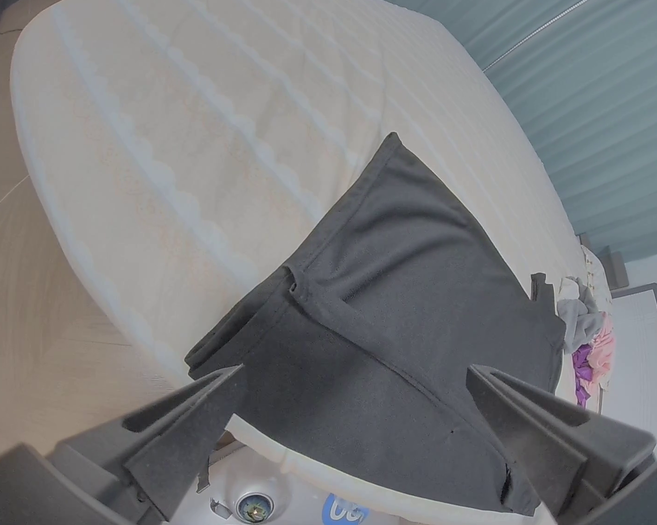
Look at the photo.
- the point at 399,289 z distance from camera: 0.212 metres
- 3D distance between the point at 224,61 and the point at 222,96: 0.054 metres
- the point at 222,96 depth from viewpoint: 0.176 metres
